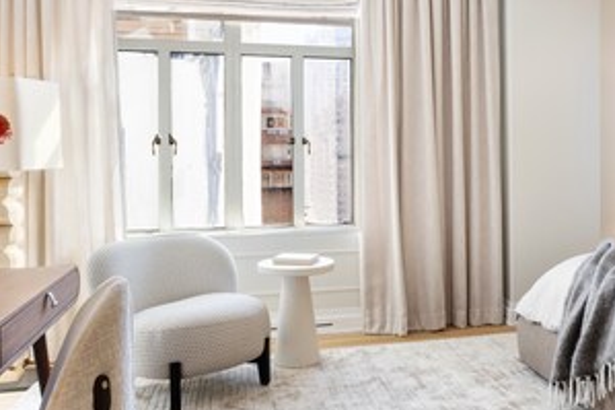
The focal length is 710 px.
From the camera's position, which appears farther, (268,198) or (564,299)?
(268,198)

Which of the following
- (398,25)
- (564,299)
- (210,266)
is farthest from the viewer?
(398,25)

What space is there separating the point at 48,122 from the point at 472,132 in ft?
8.13

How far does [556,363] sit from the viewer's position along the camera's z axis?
2.88 metres

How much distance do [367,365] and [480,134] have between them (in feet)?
5.65

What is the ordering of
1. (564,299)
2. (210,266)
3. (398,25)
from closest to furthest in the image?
(564,299) → (210,266) → (398,25)

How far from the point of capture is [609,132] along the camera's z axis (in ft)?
15.9

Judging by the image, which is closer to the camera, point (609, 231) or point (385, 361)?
point (385, 361)

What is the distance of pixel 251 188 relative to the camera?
4.73m

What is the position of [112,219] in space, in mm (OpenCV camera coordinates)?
(-1089, 74, 4284)

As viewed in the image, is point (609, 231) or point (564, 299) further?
point (609, 231)

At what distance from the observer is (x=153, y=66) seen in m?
4.57

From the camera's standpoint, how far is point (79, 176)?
166 inches

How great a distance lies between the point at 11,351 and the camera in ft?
5.99

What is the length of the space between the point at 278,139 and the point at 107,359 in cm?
336

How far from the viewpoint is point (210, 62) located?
182 inches

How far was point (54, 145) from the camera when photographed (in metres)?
3.70

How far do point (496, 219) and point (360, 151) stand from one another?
1.01 meters

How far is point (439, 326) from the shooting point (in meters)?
4.53

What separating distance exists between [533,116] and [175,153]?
234cm

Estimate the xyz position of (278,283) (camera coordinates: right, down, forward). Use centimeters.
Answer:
(-17, 49, 463)

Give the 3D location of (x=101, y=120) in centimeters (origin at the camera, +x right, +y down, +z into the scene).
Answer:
(-114, -48, 422)

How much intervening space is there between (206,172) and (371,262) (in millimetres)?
1201
